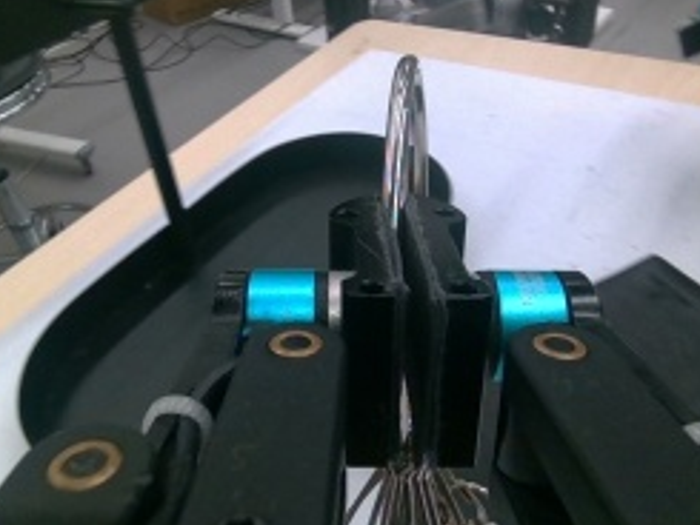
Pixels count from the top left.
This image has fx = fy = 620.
Query: Guess how far the tray near <104, 329> is from the lens.
Result: 0.36 m
Query: How far back is the point at <95, 201> relative to the point at <201, 249>, as seen by the camera?
Result: 1.17 m
Query: What is the Euclidean distance between the point at <570, 283> and the tray near <104, 329>?
Result: 0.33 m
